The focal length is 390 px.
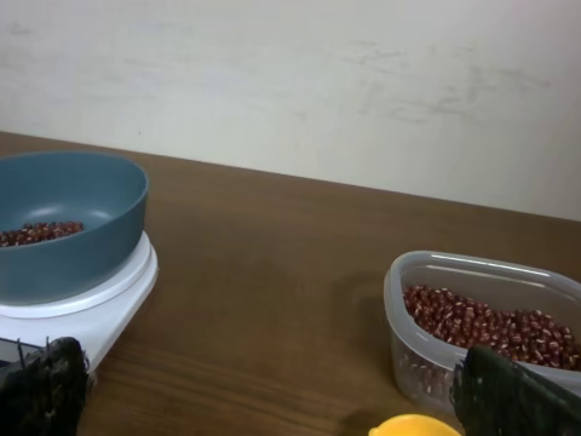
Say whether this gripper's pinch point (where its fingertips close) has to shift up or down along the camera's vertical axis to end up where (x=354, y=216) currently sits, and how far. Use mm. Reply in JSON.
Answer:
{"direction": "up", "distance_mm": 37}

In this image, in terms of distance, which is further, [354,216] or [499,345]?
[354,216]

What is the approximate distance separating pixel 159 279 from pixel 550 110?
1.794ft

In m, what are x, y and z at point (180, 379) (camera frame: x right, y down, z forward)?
(-0.081, 0.119, 0.285)

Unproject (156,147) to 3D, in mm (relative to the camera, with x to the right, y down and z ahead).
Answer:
(-226, -120, 654)

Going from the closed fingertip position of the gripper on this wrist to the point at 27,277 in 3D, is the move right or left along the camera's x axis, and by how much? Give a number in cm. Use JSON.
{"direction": "left", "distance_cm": 17.2}

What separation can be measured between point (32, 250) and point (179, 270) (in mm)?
166

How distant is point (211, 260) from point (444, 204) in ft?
1.243

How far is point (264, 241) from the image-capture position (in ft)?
1.513

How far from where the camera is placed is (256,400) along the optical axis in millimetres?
278

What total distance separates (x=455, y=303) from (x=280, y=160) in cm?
38.1

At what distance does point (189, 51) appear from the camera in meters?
0.572

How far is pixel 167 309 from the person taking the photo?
347 mm

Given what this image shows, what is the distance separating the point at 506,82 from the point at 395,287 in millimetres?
399

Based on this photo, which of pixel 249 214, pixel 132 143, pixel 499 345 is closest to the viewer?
pixel 499 345

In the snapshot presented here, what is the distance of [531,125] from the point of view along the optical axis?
0.553 metres

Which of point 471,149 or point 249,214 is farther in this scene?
point 471,149

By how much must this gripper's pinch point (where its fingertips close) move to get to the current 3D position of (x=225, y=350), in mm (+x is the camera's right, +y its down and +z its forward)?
(-48, 72, 218)

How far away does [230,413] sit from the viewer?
267mm

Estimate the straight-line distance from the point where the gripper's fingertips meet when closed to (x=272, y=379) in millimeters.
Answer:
219

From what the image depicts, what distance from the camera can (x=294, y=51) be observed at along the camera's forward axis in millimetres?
552

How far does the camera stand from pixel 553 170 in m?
0.578

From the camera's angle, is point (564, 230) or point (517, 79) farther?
point (564, 230)

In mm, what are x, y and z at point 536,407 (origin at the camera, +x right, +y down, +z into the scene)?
(43, 33, 70)

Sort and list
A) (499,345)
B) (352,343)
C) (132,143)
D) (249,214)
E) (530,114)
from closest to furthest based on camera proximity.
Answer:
1. (499,345)
2. (352,343)
3. (249,214)
4. (530,114)
5. (132,143)

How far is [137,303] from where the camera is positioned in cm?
32.6

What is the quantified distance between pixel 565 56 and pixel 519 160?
0.467 feet
